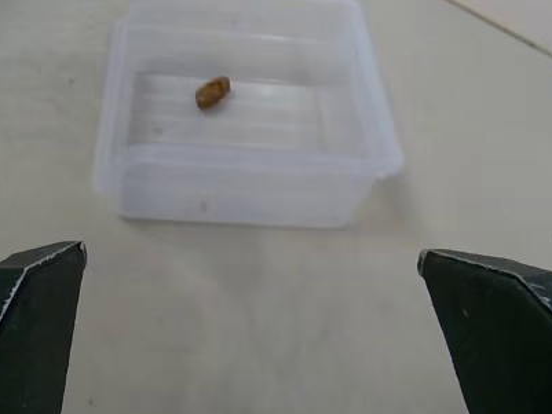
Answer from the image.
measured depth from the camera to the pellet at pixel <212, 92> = 24 cm
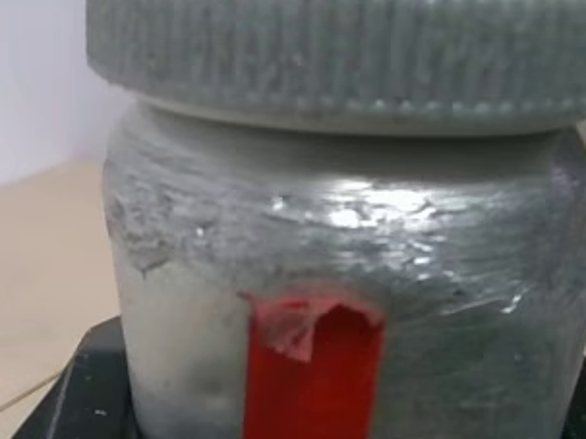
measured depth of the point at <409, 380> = 6 cm
